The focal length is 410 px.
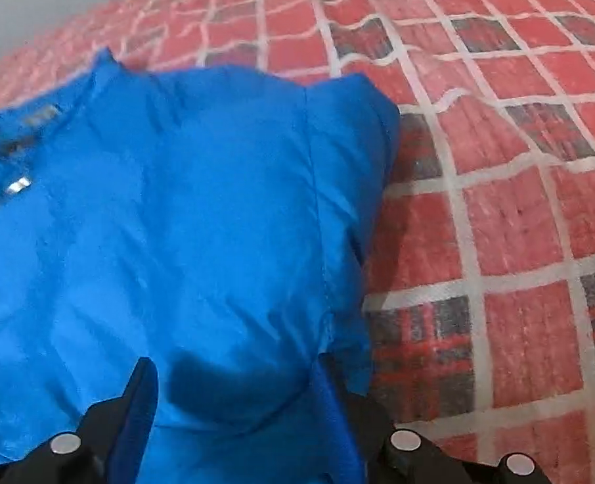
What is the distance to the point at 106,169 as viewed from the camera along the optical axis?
7.80 inches

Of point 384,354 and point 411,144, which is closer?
point 384,354

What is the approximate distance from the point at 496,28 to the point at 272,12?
0.576 ft

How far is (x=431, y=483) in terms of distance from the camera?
0.065 meters

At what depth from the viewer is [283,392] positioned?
4.49 inches

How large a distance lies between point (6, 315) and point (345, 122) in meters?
0.174

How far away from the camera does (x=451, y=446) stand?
0.389ft

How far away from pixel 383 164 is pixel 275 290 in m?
0.065

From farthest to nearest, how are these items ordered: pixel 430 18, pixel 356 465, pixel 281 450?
1. pixel 430 18
2. pixel 281 450
3. pixel 356 465

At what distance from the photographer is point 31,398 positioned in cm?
12.4

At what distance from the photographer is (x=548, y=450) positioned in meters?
0.108

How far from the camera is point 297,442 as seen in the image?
0.110 metres

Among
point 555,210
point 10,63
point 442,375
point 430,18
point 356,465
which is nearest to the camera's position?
point 356,465

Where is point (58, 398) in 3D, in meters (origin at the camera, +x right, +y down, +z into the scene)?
(-0.089, 0.059, 0.125)

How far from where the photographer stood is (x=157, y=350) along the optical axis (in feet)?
0.399

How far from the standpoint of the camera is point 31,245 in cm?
17.5

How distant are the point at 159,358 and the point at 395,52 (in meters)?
0.219

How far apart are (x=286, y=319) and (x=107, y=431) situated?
61 mm

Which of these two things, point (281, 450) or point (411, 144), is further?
point (411, 144)

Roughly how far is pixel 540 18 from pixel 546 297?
234 mm

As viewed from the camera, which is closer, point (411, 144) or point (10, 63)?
point (411, 144)

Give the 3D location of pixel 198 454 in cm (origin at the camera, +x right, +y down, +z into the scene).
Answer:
(-2.8, 6.5, 10.8)

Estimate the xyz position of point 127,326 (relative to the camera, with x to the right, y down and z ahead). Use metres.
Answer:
(-0.059, 0.030, 0.131)
